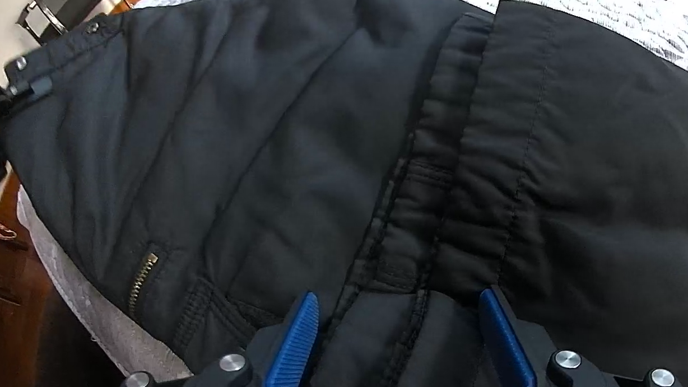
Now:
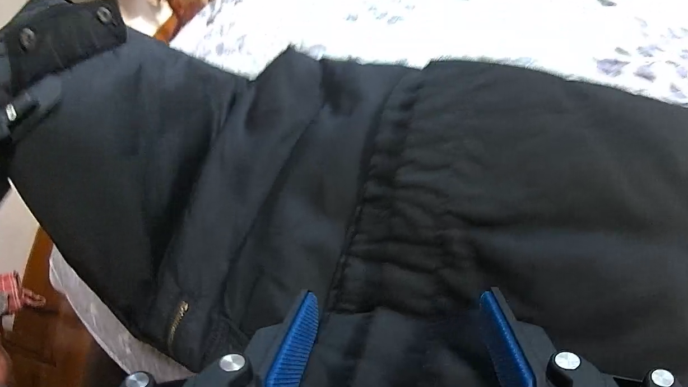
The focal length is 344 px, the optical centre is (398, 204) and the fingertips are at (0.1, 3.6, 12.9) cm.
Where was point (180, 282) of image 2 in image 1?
[150, 228]
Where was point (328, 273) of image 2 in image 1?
[354, 237]
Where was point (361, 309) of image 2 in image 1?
[403, 292]
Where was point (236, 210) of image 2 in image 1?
[232, 142]
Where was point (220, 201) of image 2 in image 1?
[211, 129]
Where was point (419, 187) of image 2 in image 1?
[491, 156]
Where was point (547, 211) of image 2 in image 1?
[630, 202]
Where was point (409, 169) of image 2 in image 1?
[479, 131]
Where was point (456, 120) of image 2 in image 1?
[537, 78]
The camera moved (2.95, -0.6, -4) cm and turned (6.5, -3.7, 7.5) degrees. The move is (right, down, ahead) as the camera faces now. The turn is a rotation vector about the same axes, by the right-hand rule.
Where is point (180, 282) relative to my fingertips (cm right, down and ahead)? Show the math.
Same point in image 1: (150, 228)
Lens distortion: too large to triangulate
Estimated depth ≈ 18.9 cm
Right of the camera ≈ -14.4 cm
Down from the camera ≈ 5.1 cm
From the fingertips = (right, down, depth) - fingertips = (-14.4, 5.1, 18.9) - (0.1, 3.6, 12.9) = (-14.5, 1.5, 6.0) cm
If I closed now, would that point be between the fingertips? no
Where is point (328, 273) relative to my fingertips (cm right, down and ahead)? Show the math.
Same point in image 1: (354, 237)
Lens distortion: small
Corrected for the turn = (354, 237) rotated by (-6.5, 3.7, -7.5) degrees = (383, 281)
Shift in x = 383 - 328 = 55 px
Pixels from centre = 383 - 398 = -15 px
Depth = (focal length × move right - pixels from centre × move ahead) / shift = (344 × 2.95 - (-15) × (-4)) / 55 = (1014.8 - 60) / 55 = 954.8 / 55 = 17.4 cm
Right of the camera ≈ -3.6 cm
Down from the camera ≈ 3.6 cm
From the fingertips = (right, down, depth) - fingertips = (-3.6, 3.6, 17.4) - (0.1, 3.6, 12.9) = (-3.7, 0.0, 4.5) cm
If I closed now, would that point be between the fingertips? no
